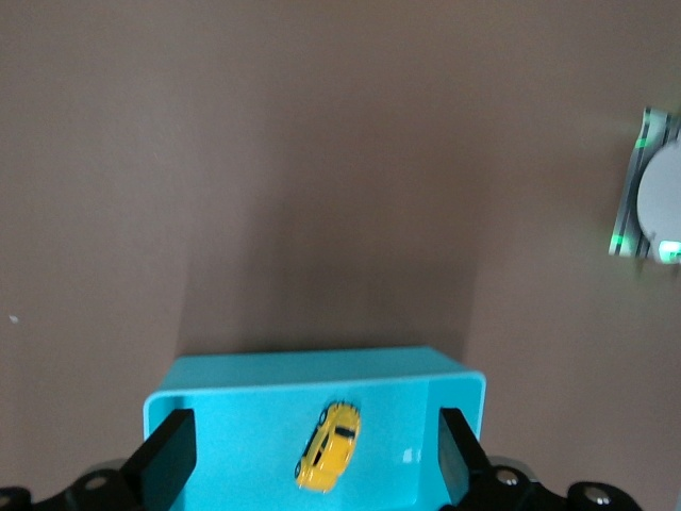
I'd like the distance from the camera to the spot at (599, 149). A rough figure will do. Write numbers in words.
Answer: fifty-three centimetres
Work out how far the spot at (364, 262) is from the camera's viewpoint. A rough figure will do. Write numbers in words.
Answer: forty-seven centimetres
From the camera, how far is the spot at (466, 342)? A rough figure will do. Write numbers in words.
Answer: fifty-two centimetres
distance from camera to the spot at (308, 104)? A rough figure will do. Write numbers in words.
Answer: forty-two centimetres
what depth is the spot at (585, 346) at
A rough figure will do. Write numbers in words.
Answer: fifty-eight centimetres
